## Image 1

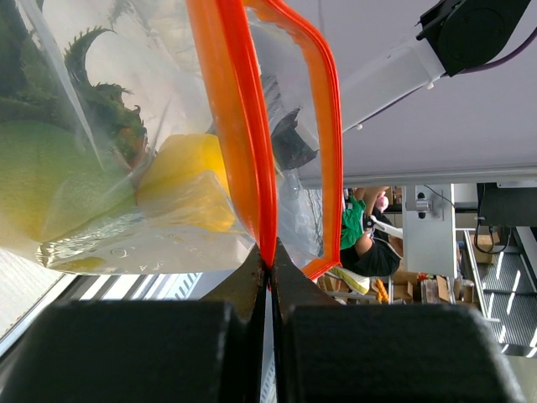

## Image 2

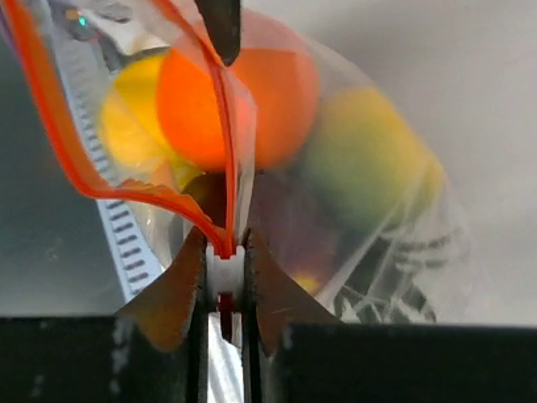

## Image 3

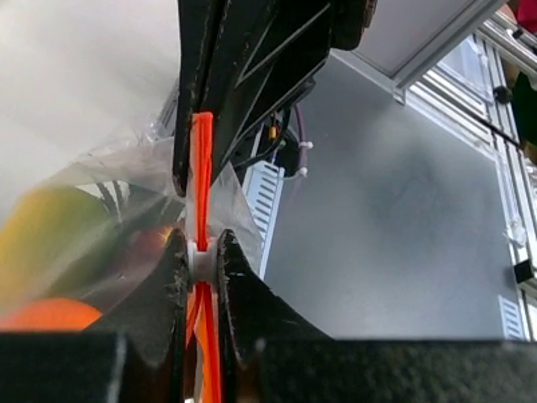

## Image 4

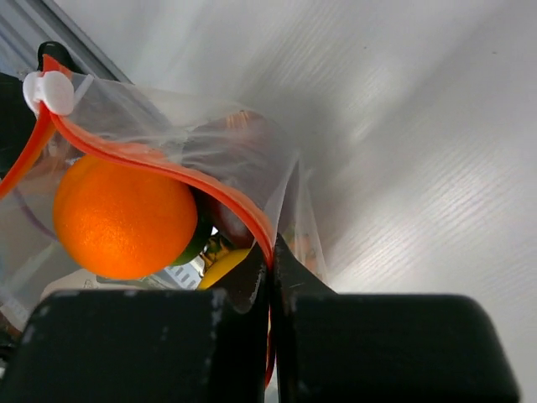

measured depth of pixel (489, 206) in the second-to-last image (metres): 0.824
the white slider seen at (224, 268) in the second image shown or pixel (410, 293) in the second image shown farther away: pixel (410, 293) in the second image shown
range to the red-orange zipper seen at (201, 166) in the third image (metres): 0.145
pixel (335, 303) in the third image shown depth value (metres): 0.541
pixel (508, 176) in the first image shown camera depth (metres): 0.743
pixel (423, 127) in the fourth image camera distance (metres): 0.270
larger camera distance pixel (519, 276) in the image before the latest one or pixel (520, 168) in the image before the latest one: pixel (520, 168) in the image before the latest one
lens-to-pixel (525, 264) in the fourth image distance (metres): 0.273
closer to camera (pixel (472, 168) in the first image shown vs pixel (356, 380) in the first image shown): pixel (356, 380) in the first image shown
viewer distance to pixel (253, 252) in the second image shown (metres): 0.118
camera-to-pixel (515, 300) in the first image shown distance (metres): 3.935
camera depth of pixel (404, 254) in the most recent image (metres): 0.308
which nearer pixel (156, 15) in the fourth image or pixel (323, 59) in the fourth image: pixel (323, 59) in the fourth image
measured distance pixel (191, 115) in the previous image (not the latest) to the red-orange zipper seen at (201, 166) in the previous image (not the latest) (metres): 0.020
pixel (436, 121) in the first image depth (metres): 0.728
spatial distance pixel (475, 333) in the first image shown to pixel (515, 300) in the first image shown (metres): 5.019
